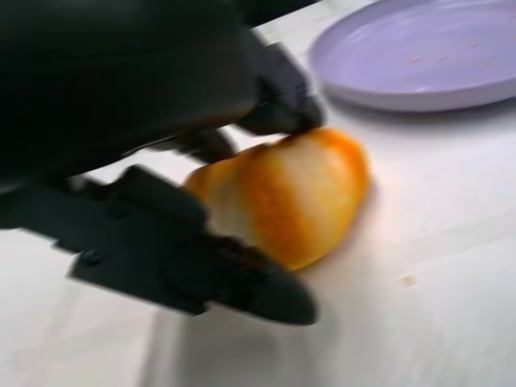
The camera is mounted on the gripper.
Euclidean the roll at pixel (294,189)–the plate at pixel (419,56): 20.0 cm
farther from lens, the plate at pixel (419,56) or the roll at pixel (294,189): the plate
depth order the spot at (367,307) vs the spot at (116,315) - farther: the spot at (116,315)
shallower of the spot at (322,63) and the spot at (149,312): the spot at (149,312)
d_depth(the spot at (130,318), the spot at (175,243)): 8.8 cm
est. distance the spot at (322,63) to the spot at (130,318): 24.5 cm
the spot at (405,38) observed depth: 28.2 cm
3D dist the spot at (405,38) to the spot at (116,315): 31.4 cm
